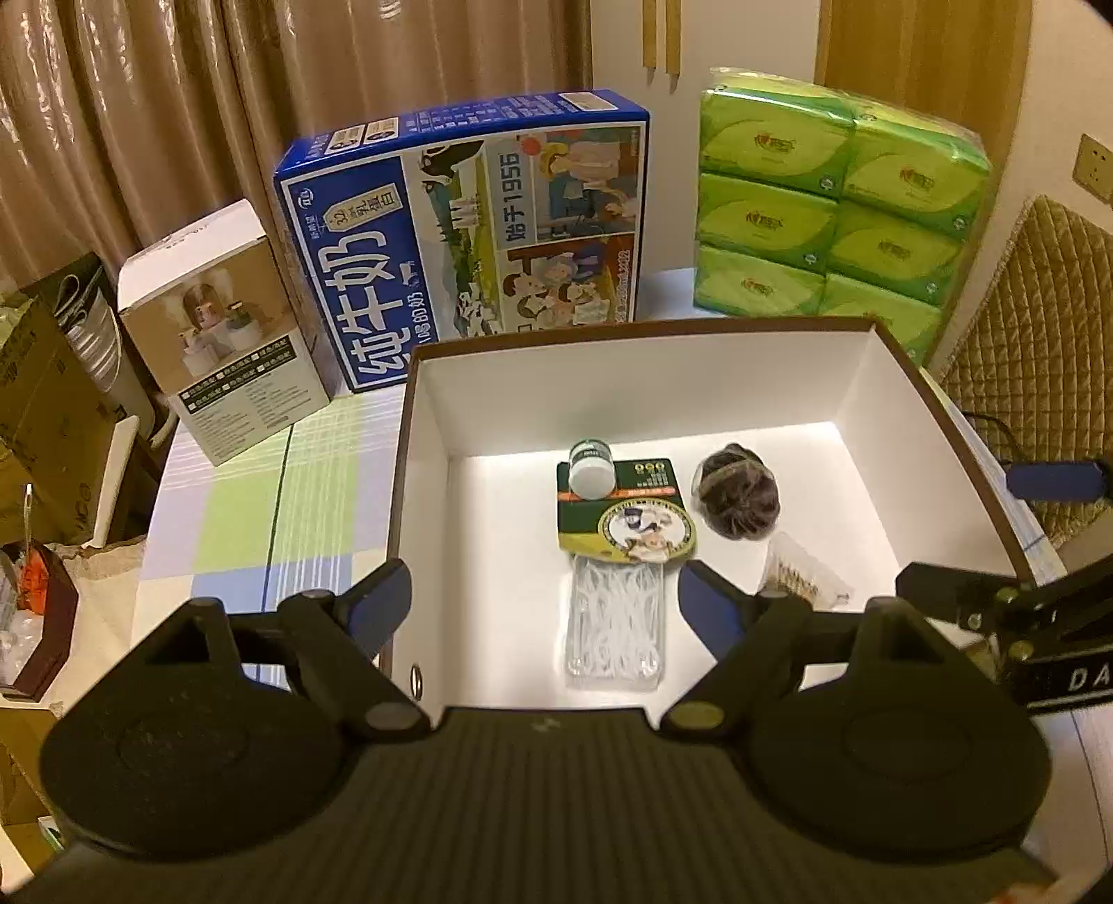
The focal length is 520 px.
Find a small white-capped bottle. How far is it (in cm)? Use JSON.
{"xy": [591, 468], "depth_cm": 35.1}
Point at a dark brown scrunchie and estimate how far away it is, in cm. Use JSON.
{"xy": [738, 492], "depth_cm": 32.6}
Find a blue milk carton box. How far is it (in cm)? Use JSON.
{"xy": [472, 229], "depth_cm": 37.2}
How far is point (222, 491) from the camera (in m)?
0.394
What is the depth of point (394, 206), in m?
0.339
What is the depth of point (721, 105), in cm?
34.4
